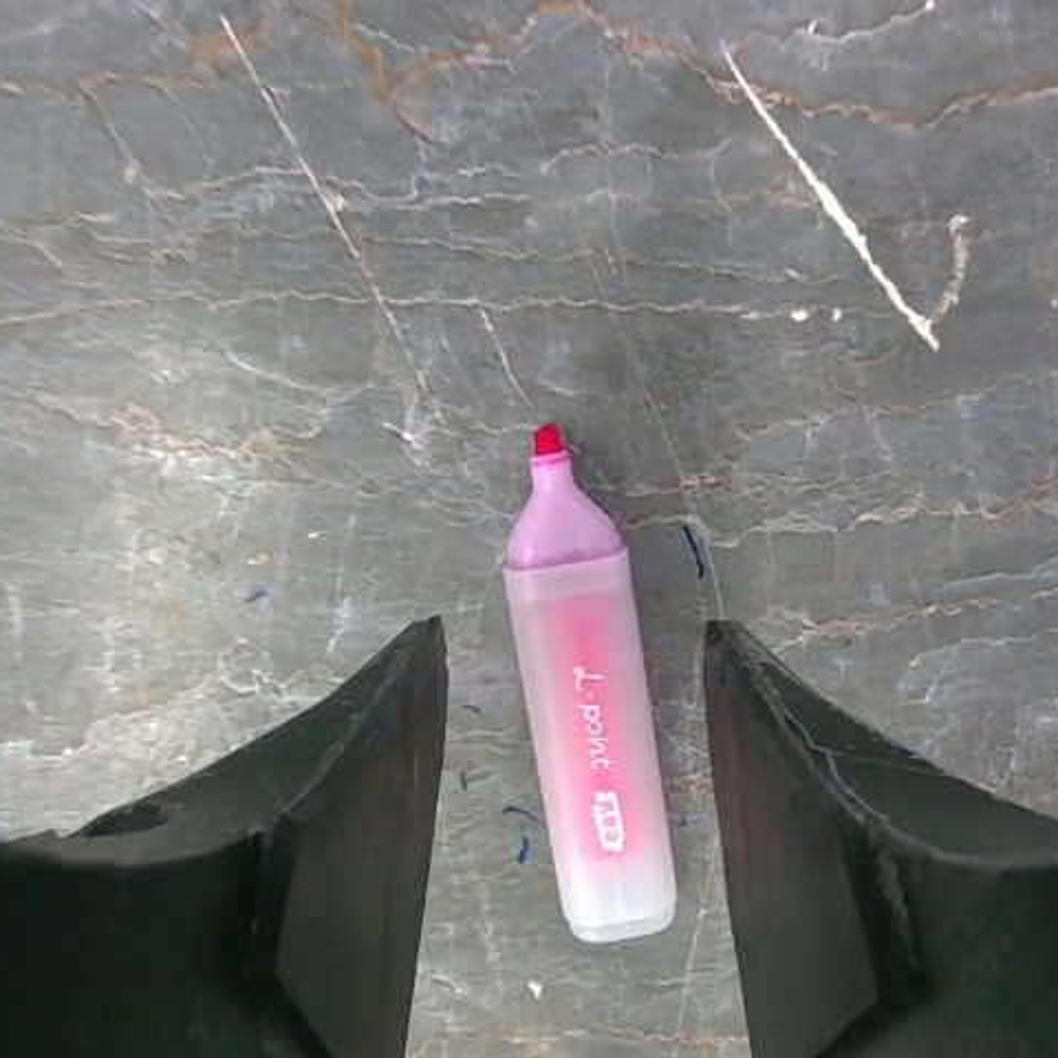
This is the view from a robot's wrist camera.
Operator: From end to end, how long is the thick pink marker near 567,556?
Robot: 10.2 cm
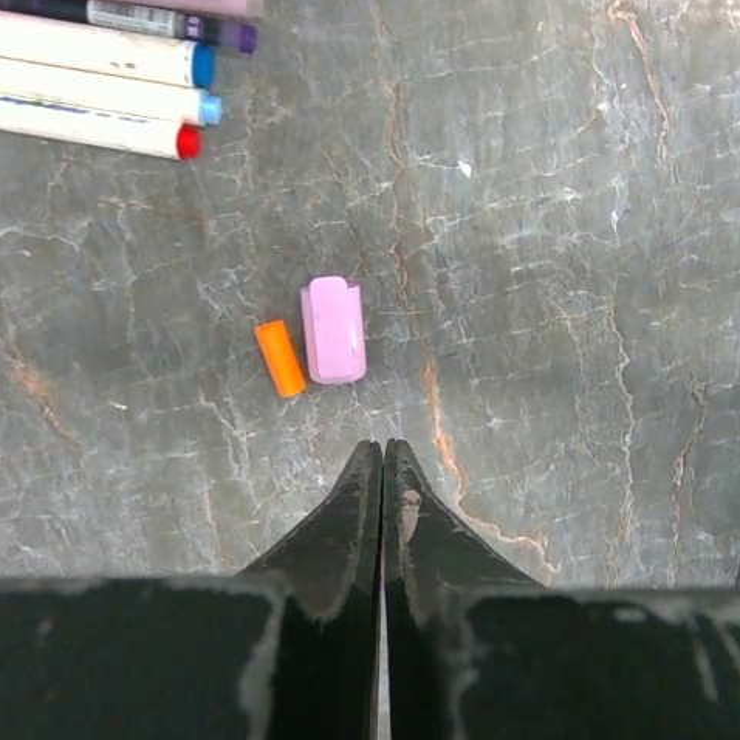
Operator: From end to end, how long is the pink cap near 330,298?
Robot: 4.2 cm
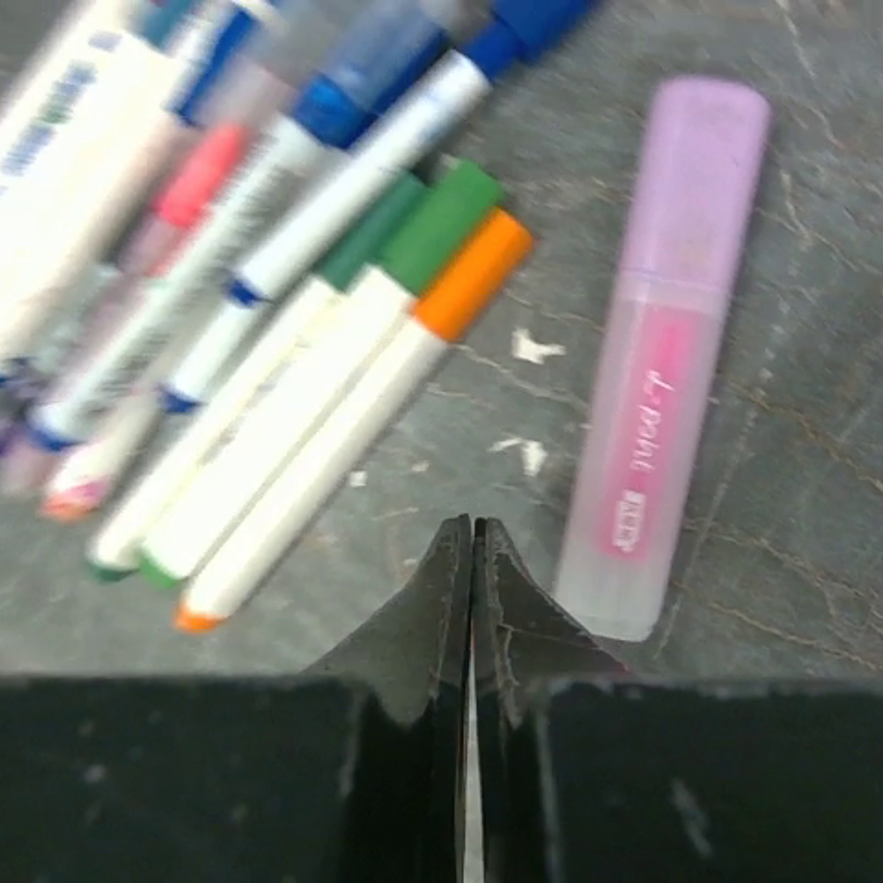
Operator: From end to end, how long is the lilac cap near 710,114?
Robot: 4.2 cm
